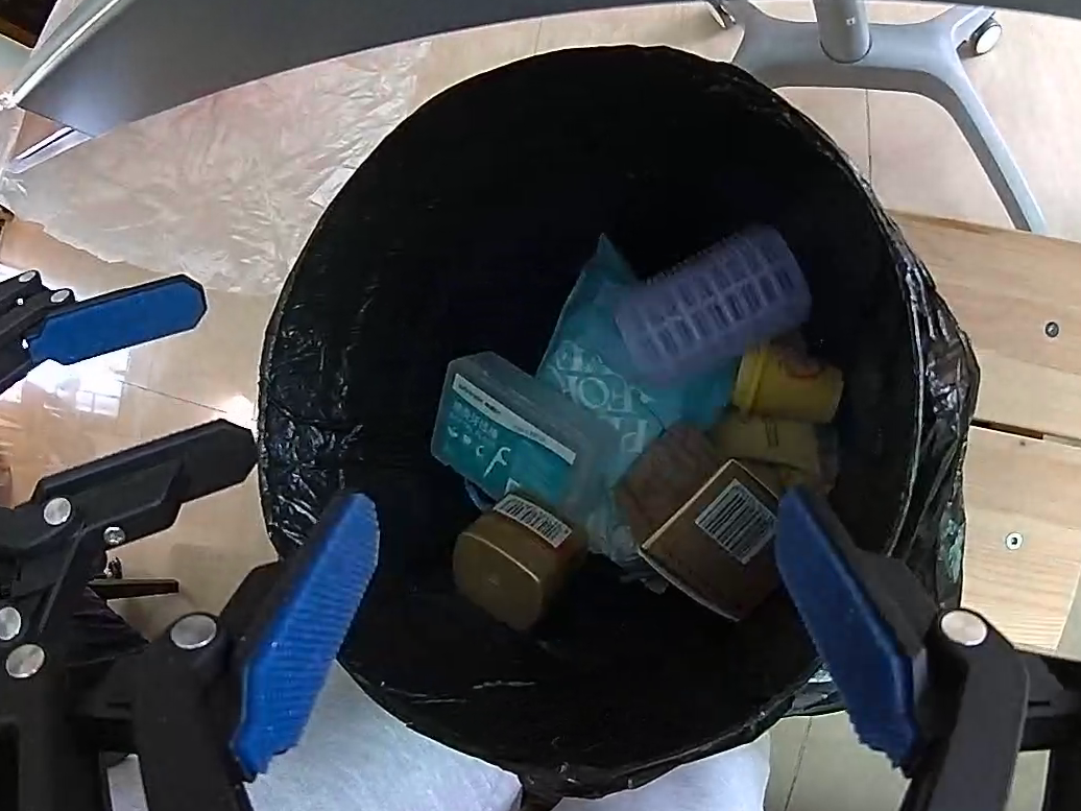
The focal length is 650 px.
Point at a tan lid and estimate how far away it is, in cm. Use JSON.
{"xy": [513, 563], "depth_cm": 23.9}
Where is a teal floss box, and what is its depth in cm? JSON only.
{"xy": [508, 437], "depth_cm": 26.4}
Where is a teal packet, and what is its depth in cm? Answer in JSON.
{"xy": [602, 370], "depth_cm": 27.1}
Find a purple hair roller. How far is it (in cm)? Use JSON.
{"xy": [712, 304], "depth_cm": 24.4}
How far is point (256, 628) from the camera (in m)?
0.070
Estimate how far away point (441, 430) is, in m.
0.284
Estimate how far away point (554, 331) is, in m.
0.314
